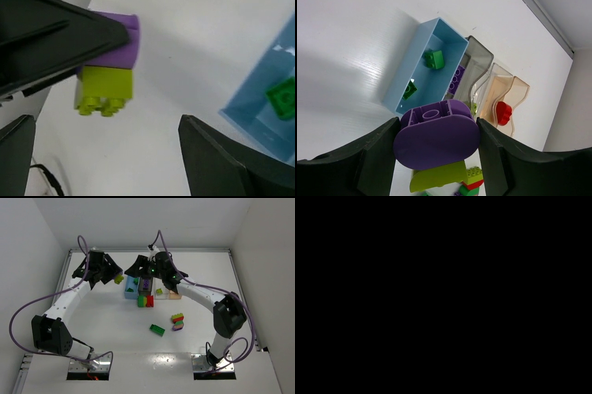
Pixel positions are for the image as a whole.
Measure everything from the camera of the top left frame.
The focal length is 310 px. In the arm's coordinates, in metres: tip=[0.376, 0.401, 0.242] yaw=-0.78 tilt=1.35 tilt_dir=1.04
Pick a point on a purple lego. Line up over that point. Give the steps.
Purple lego: at (123, 54)
Where the gripper would land: (292, 160)
Error right in the image ≈ -0.010 m
Error up in the image ≈ 0.045 m
Image right, in the arm's axes = (cos(yaw), sin(yaw)) = (cos(-0.78), sin(-0.78)) = (0.711, -0.703)
Image up, in the arm's axes = (-sin(yaw), cos(yaw)) = (0.703, 0.711)
Move = error right · image right + error up · image up = -0.010 · (0.711, -0.703) + 0.045 · (0.703, 0.711) = (0.025, 0.039) m
New position = tip + move = (0.376, 0.401) + (0.025, 0.039) = (0.401, 0.440) m
Distance to move = √(0.025² + 0.039²) = 0.046 m
Lined up before moving (within 0.02 m)? 0.046 ≥ 0.02, so no
